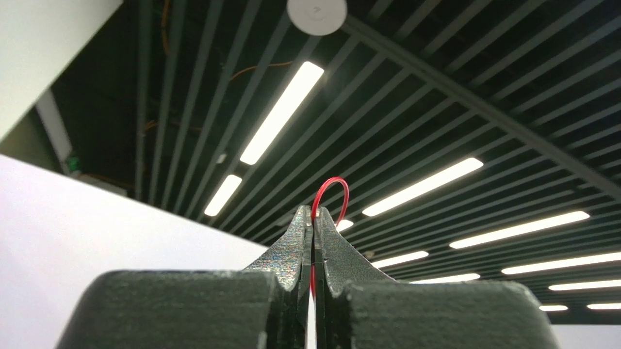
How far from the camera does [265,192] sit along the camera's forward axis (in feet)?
11.739

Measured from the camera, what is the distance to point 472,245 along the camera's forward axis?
349.7 cm

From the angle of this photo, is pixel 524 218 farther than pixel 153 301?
Yes

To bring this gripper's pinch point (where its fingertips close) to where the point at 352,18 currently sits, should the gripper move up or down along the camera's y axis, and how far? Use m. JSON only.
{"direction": "up", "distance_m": 0.741}

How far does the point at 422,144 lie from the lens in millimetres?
2292

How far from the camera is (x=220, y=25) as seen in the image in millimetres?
1885

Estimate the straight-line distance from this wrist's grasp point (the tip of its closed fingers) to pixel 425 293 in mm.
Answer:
118

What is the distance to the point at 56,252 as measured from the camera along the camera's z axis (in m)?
0.532

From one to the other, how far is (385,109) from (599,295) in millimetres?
3496

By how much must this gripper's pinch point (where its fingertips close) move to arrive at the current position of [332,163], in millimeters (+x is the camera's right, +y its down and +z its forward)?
(155, -144, 2679)

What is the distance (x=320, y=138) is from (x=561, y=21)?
5.508 ft

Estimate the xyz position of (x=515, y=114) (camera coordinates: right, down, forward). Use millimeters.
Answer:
(1147, -360, 1784)

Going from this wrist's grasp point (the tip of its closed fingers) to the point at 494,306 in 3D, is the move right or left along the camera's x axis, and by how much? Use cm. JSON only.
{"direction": "right", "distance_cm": 1.9}

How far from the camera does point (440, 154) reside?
2.357 meters

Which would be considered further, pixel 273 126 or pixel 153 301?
pixel 273 126

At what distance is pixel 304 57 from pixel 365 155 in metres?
1.077

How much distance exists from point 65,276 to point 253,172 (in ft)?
8.929

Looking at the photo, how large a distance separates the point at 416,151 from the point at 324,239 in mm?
2547

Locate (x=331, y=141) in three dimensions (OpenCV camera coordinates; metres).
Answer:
(0.131, -0.293, 2.551)

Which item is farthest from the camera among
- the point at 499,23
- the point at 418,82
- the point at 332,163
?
the point at 332,163

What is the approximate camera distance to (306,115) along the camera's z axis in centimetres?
245.1

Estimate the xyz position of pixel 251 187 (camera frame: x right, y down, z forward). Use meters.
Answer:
(-0.710, 0.110, 3.534)

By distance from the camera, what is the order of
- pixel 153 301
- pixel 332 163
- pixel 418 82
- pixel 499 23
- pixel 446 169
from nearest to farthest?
pixel 153 301 < pixel 499 23 < pixel 418 82 < pixel 446 169 < pixel 332 163

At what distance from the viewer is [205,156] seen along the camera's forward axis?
322.3 cm

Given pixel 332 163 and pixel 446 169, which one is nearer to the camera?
pixel 446 169

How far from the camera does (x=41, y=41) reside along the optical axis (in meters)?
1.253

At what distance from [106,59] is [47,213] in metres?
2.334
